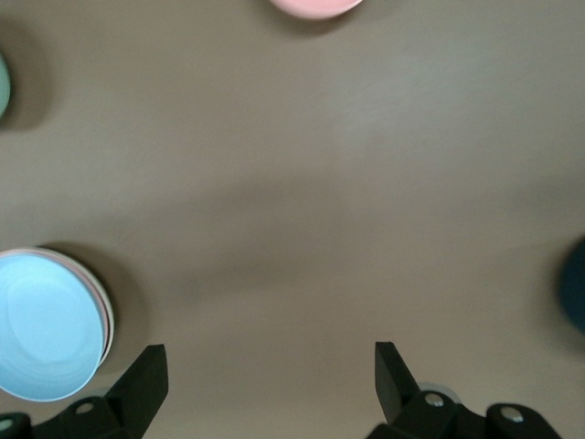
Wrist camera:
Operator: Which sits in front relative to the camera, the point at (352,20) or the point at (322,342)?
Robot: the point at (352,20)
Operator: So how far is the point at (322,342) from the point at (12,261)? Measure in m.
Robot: 0.418 meters
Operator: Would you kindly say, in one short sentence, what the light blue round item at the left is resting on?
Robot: It is on top of other round items in a stack.
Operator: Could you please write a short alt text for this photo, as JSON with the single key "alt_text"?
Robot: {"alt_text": "View from a gripper camera of a plain greyish-beige surface with round, colourful objects around the edges and two black gripper fingers at the bottom."}
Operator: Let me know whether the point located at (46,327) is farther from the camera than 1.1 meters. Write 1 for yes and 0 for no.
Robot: 0
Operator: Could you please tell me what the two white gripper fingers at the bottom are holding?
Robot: The fingers are black, and they're holding nothing.
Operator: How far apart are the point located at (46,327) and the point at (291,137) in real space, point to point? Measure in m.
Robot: 0.416 meters
